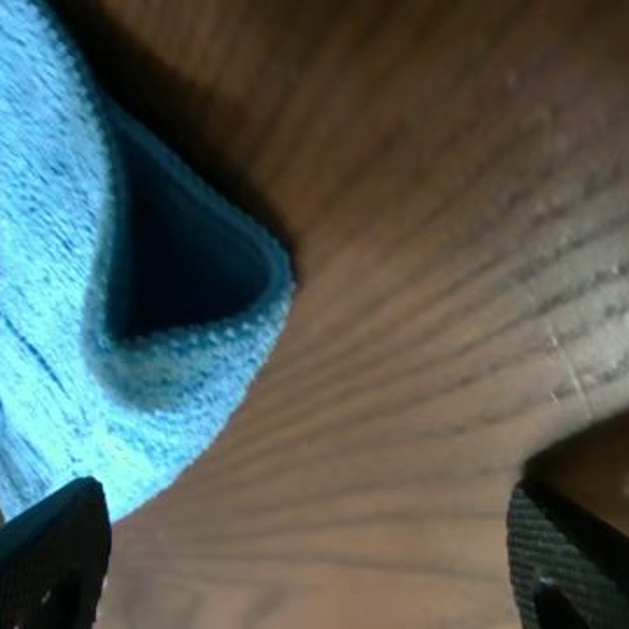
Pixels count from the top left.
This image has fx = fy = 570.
**What lateral offset do the fingertips have to make up to be aligned with the cloth at [65, 393]?
A: right: 7.9 centimeters
B: left: 7.9 centimeters**
B: left: 7.9 centimeters

**How far should the end effector advance along its axis to be level with the cloth at [65, 393]?
A: 5.0 centimeters
B: 8.8 centimeters**
B: 8.8 centimeters

